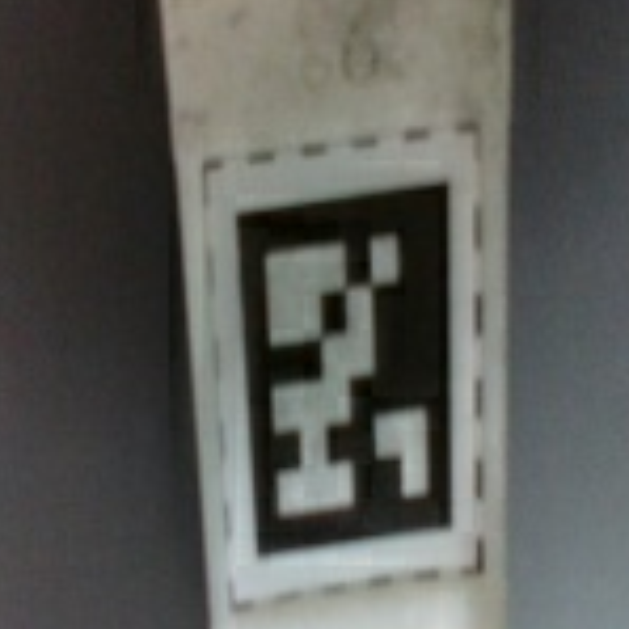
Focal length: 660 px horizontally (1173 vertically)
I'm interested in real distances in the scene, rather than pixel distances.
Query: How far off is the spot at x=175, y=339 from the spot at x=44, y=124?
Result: 2.7 cm.
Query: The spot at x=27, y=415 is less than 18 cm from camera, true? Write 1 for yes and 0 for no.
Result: 1
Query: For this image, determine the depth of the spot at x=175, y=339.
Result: 10.7 cm.
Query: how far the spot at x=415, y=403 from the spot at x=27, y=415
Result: 6.7 cm.
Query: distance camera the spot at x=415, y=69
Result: 6.7 cm.
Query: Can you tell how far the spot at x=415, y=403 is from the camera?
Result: 7.1 cm.
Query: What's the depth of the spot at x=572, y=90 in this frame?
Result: 10.8 cm.
